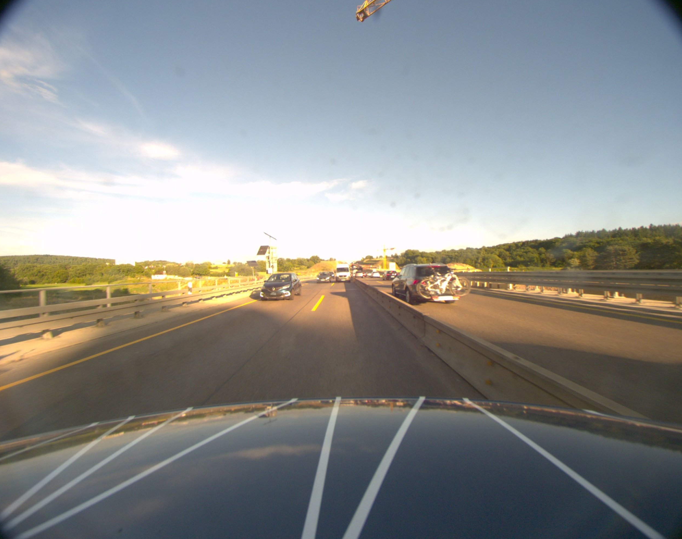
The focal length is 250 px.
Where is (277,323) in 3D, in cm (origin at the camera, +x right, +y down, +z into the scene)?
(-212, 179, 817)

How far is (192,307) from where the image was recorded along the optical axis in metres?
11.9

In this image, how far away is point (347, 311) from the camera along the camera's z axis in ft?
33.2

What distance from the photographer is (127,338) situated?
6901 millimetres

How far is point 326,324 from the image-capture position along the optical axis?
7.78m

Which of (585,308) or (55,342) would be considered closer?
(55,342)

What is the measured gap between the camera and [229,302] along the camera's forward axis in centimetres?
1399

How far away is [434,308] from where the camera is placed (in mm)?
7892

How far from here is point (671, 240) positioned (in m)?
69.5

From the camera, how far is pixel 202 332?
286 inches

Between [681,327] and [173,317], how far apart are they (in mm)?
15355

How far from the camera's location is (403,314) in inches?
261

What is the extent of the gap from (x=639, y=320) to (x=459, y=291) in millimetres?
4901

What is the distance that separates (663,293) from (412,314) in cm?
841

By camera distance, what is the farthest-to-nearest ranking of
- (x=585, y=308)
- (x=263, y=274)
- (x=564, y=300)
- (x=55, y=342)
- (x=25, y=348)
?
1. (x=263, y=274)
2. (x=564, y=300)
3. (x=585, y=308)
4. (x=55, y=342)
5. (x=25, y=348)

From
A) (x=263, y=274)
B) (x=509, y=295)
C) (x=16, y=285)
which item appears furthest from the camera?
(x=16, y=285)

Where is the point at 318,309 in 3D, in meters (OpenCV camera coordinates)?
(-1.03, 1.75, 10.82)

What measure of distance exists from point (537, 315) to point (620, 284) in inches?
144

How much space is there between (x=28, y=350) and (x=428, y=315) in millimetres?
10672

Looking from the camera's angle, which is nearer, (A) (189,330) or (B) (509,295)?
(A) (189,330)

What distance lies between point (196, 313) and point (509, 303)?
13.6 m

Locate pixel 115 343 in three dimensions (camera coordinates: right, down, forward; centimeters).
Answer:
(-593, 193, 640)

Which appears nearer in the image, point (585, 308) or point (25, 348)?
point (25, 348)
